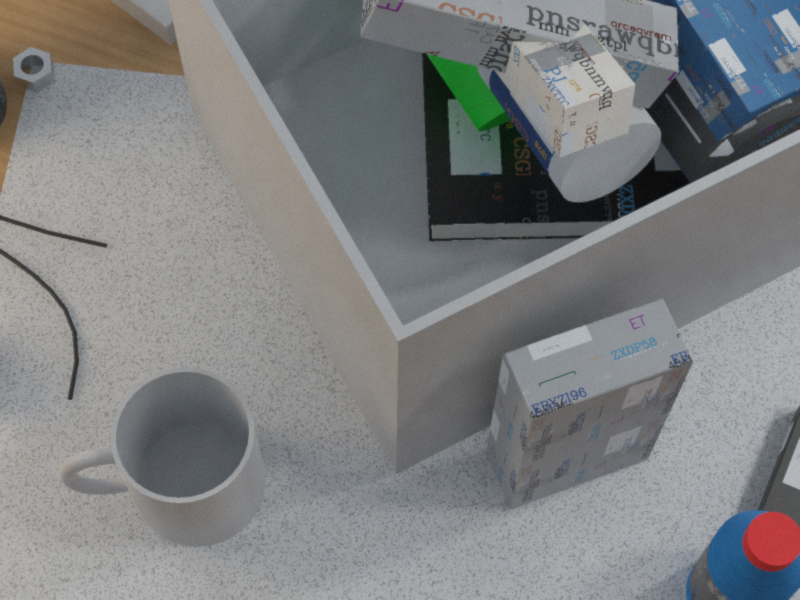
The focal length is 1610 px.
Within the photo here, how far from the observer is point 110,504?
101.0 centimetres

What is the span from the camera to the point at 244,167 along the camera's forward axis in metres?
1.023

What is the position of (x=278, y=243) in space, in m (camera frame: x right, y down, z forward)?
(-0.078, -0.036, 1.036)

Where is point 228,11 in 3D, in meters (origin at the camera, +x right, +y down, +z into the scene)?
(-0.110, -0.185, 1.032)

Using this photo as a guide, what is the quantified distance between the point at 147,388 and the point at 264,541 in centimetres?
12.8

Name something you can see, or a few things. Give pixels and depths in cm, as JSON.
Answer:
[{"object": "box", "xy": [585, 402], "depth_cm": 86.4}]

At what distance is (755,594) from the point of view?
895mm

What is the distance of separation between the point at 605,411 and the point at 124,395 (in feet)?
1.071

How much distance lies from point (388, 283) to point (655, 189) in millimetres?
188

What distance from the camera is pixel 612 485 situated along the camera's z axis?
1017 mm

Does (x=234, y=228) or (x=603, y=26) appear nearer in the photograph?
(x=603, y=26)

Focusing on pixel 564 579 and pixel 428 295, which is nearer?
pixel 564 579

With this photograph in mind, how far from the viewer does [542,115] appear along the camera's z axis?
0.901 m

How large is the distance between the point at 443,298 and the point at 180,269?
0.177 meters

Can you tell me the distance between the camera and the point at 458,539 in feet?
3.287

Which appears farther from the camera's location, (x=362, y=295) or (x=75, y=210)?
(x=75, y=210)

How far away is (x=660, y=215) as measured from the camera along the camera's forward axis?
855 mm

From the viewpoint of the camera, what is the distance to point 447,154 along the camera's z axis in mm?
1081
